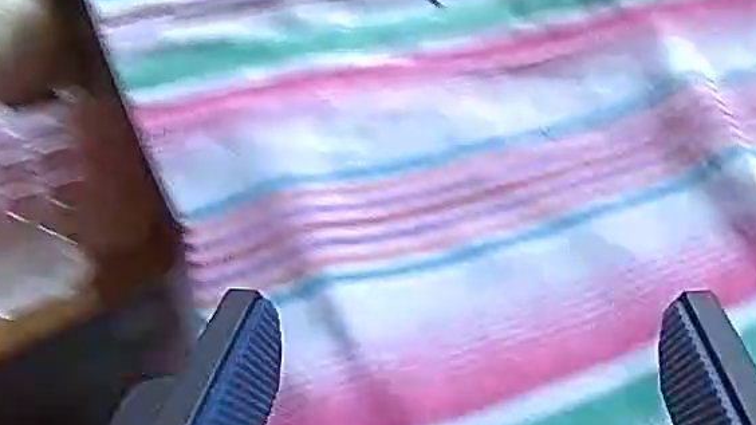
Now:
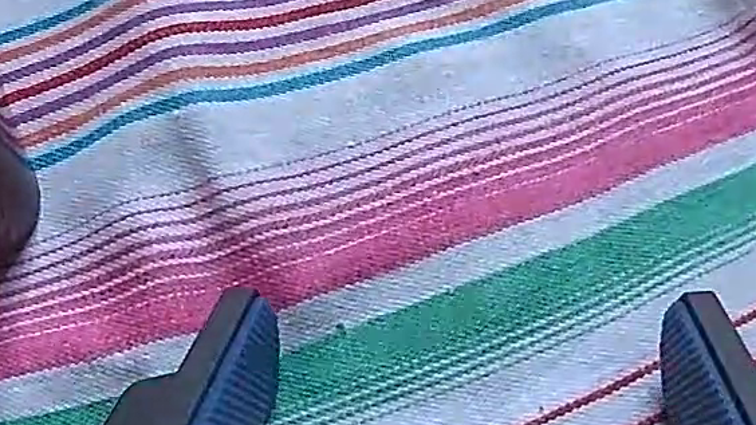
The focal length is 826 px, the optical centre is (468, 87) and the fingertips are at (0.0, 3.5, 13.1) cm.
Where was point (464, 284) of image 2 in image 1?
[532, 421]
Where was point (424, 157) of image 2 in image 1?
[500, 327]
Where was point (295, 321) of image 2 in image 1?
out of view
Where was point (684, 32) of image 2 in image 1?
[692, 230]
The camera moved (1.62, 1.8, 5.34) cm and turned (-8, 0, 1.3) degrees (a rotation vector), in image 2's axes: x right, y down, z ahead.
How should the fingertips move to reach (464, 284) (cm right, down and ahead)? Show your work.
Match in image 1: (532, 421)
Lens distortion: significant, but it mostly cancels in the depth
With the camera's turn undone = (532, 421) rotated by (8, 0, -1.3) degrees = (535, 292)
Parallax in x = 535 - 464 = 71 px
Pixels from centre = 535 - 468 = 67 px
Depth = (focal length * move right - pixels from centre * move ahead) / parallax = (826 * 1.62 - 67 * 5.34) / 71 = (1338.12 - 357.78) / 71 = 980.34 / 71 = 13.8 cm
Right of the camera = (x - centre x) * depth / focal length = (464 - 468) * 13.8 / 826 = -0.1 cm
Down from the camera = (y - centre y) * depth / focal length = (284 - 87) * 13.8 / 826 = 3.3 cm
Offset = (right, down, depth) - fingertips = (-0.1, 3.3, 13.8) - (0.0, 3.5, 13.1) = (-0.1, -0.2, 0.7) cm
Between the fingers? maybe
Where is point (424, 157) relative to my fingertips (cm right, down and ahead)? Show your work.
Match in image 1: (500, 327)
Lens distortion: small
With the camera's turn undone = (500, 327) rotated by (8, 0, -1.3) degrees = (503, 205)
Parallax in x = 503 - 424 = 79 px
Pixels from centre = 503 - 468 = 35 px
Depth = (focal length * move right - pixels from centre * move ahead) / parallax = (826 * 1.62 - 35 * 5.34) / 79 = (1338.12 - 186.9) / 79 = 1151.22 / 79 = 14.6 cm
Right of the camera = (x - centre x) * depth / focal length = (424 - 468) * 14.6 / 826 = -0.8 cm
Down from the camera = (y - centre y) * depth / focal length = (157 - 87) * 14.6 / 826 = 1.2 cm
Offset = (right, down, depth) - fingertips = (-0.8, 1.2, 14.6) - (0.0, 3.5, 13.1) = (-0.8, -2.3, 1.5) cm
Between the fingers? no
